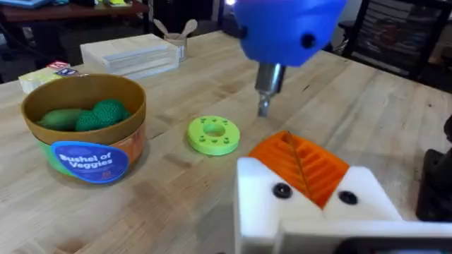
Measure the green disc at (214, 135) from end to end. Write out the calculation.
Real size ≈ 8.7 cm
Edge pixels: (187, 135), (239, 135)
Size in pixels = 239 - 187 = 52 px
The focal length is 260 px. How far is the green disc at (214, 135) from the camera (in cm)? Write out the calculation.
Distance = focal length · real size / size in pixels = 260 · 8.7 / 52 = 43.5 cm
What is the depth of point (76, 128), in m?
0.293
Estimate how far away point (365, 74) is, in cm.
79.7
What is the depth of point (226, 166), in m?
0.400
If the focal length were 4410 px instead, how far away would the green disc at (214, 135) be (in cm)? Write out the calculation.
Distance = focal length · real size / size in pixels = 4410 · 8.7 / 52 = 737.8 cm
